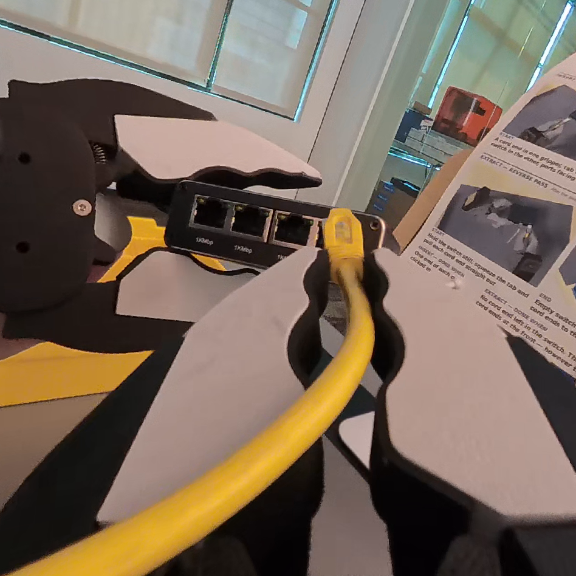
* **closer: point (415,408) or point (417,115):** point (415,408)
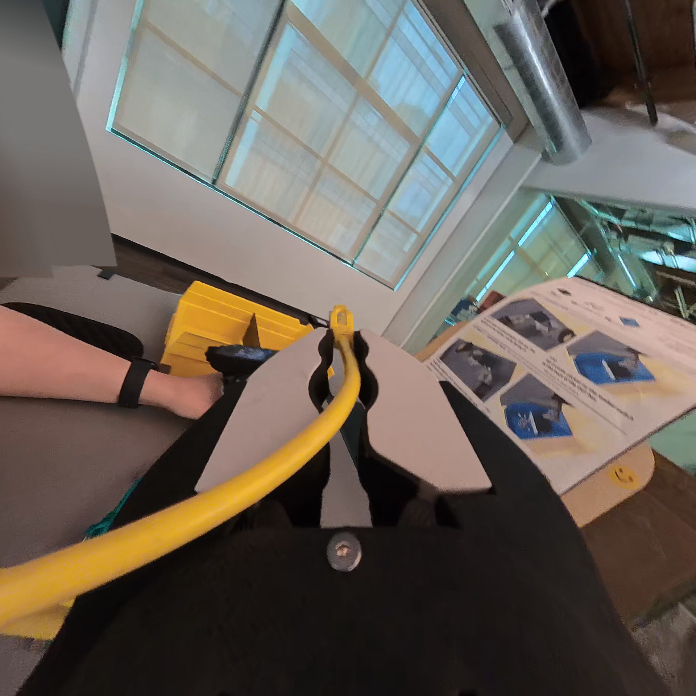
* **closer: point (548,344) or point (186,49):** point (548,344)
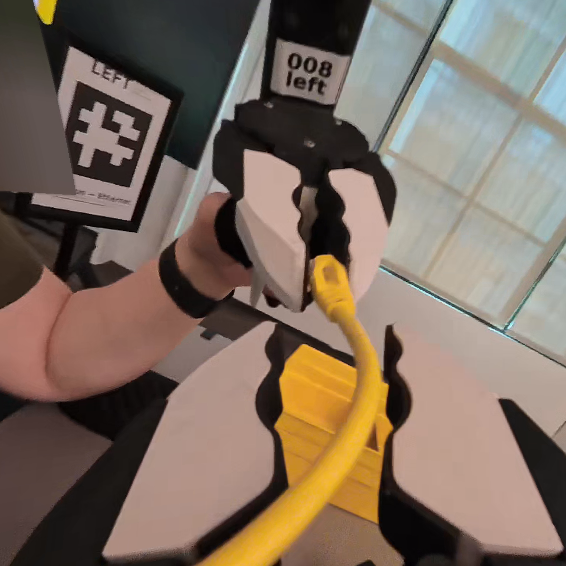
* **closer: point (312,100) or point (435,225):** point (312,100)
